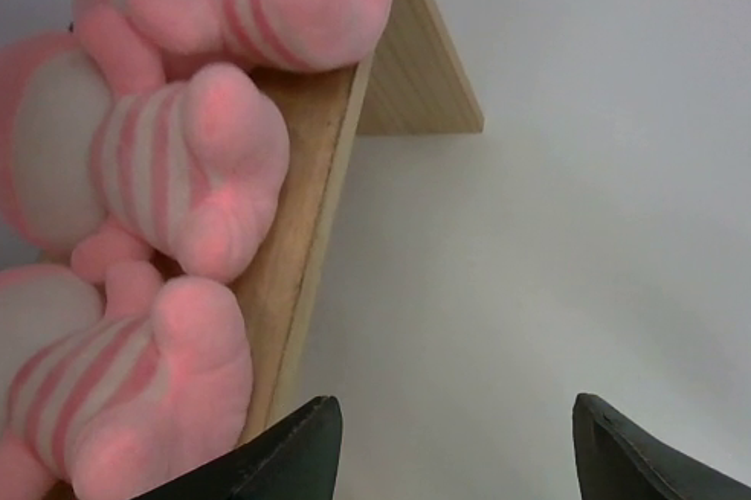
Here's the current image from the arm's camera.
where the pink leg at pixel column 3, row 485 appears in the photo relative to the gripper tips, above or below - below
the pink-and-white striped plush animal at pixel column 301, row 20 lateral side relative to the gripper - left
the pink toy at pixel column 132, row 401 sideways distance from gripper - left 13 centimeters
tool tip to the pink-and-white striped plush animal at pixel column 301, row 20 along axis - 20 centimeters
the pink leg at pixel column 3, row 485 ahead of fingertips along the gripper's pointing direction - 2 centimeters
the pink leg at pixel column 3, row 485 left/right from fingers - left 18 centimeters
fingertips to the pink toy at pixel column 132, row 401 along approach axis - 5 centimeters
